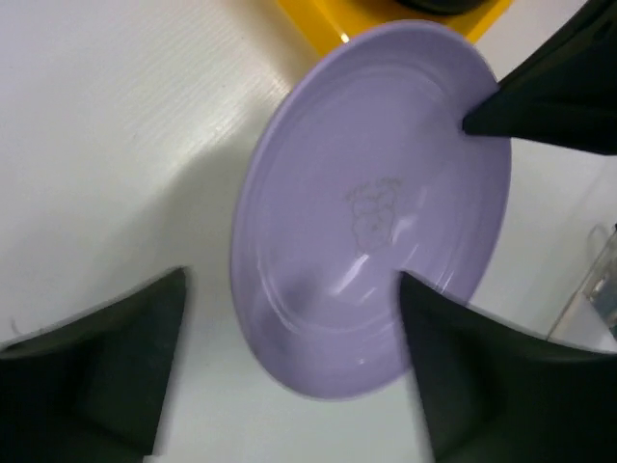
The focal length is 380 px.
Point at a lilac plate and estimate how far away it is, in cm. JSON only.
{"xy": [367, 185], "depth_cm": 21.2}
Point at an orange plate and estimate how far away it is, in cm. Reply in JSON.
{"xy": [329, 21], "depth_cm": 30.3}
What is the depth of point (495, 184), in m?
0.247
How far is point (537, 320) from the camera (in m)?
0.496
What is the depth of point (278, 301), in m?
0.188
